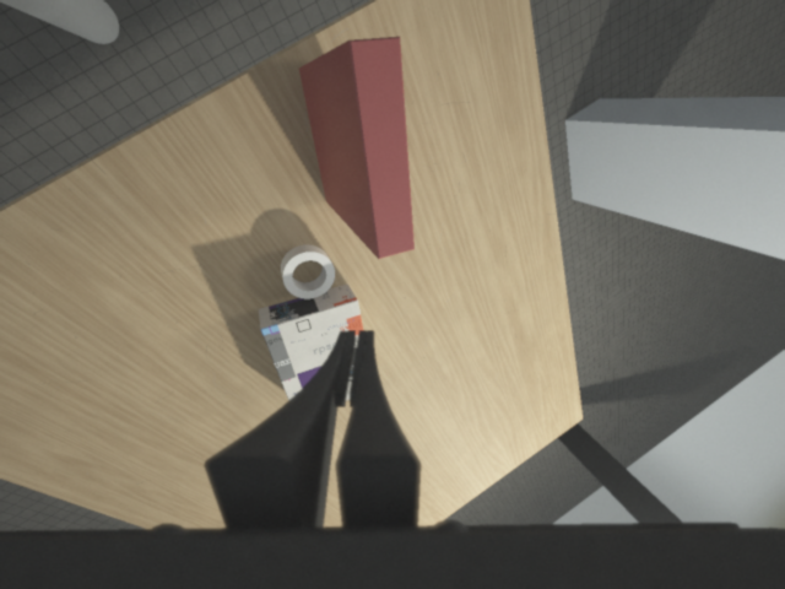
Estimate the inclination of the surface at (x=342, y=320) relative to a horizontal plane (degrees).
0
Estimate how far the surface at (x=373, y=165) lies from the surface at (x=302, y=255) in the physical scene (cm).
15.6
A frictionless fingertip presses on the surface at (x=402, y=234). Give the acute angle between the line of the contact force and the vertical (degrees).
0
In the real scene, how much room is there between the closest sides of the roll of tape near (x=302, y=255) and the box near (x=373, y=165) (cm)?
4.4
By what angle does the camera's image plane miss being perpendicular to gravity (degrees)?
37
